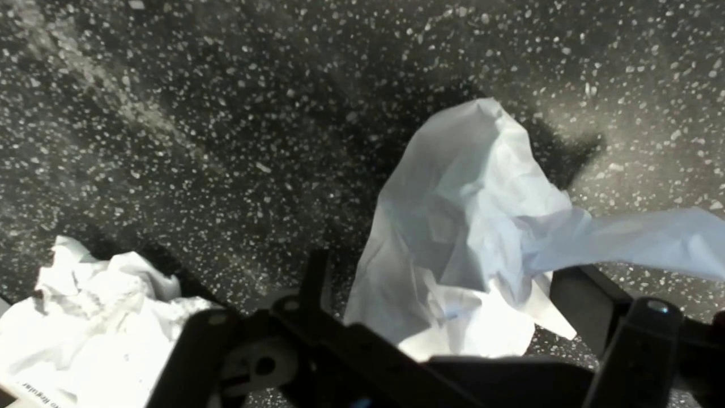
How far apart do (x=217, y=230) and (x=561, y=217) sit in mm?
144

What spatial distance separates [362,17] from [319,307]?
0.101 metres

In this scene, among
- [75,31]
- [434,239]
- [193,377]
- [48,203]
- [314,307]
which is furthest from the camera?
[48,203]

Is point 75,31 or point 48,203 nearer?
point 75,31

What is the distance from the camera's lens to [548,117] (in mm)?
156

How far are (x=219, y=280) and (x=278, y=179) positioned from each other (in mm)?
65

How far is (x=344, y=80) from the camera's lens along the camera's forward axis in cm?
15.7

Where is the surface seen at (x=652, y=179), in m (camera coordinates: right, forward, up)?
(0.113, 0.163, 0.011)

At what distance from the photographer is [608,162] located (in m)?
0.162

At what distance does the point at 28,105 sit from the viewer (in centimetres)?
17.3

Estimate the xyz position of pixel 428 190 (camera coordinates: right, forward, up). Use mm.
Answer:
(22, 143, 6)

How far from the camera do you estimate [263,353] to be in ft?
0.366

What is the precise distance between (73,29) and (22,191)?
0.085m

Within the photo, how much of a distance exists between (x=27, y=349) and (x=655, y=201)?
0.281 m

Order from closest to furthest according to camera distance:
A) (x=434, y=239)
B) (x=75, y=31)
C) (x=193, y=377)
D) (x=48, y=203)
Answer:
(x=193, y=377) → (x=434, y=239) → (x=75, y=31) → (x=48, y=203)

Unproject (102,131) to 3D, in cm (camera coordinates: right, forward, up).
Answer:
(-11.0, 17.5, 3.2)

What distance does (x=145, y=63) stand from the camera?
16.1 centimetres

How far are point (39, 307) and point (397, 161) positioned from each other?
0.558ft

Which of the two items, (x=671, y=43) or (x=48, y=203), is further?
(x=48, y=203)

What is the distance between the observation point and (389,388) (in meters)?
0.079

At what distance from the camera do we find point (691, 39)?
0.460ft

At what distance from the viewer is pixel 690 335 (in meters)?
0.111

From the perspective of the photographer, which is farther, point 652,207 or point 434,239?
point 652,207
